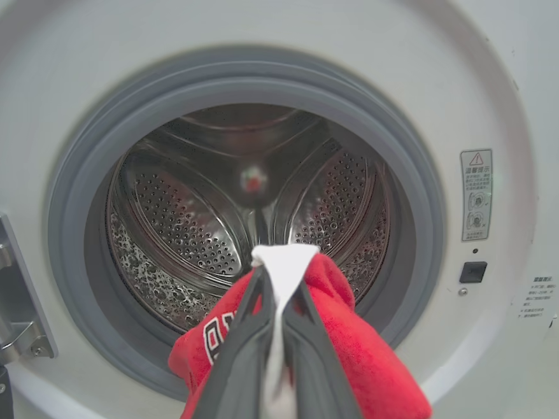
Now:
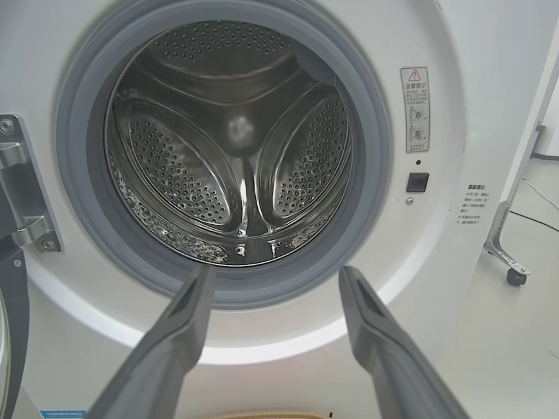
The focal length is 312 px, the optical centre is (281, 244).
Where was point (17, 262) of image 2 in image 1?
[0, 388]
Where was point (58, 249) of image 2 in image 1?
[50, 355]
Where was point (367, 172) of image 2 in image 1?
[415, 265]
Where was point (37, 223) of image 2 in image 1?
[26, 331]
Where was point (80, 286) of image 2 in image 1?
[77, 390]
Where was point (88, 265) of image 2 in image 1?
[86, 370]
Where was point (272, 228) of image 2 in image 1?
hidden
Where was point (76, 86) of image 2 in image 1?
[70, 178]
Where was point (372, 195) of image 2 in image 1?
[422, 289]
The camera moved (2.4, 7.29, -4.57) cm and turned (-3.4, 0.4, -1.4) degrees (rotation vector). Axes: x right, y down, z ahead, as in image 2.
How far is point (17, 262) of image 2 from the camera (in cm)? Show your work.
Same point in image 1: (0, 388)
Lens distortion: too large to triangulate
Depth by eye ~ 28.5 cm
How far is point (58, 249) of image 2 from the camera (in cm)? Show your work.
Same point in image 1: (50, 355)
Lens distortion: small
Without the rotation = (50, 355) rotated by (3.4, -0.4, 1.4) degrees = (49, 329)
Disparity in y = 329 - 249 = 80 px
Pixels from centre = 329 - 244 = 85 px
Depth = (focal length * move down - pixels from centre * move ahead) / disparity = (312 * 7.29 - 85 * (-4.57)) / 80 = (2274.48 - (-388.45)) / 80 = 2662.93 / 80 = 33.3 cm
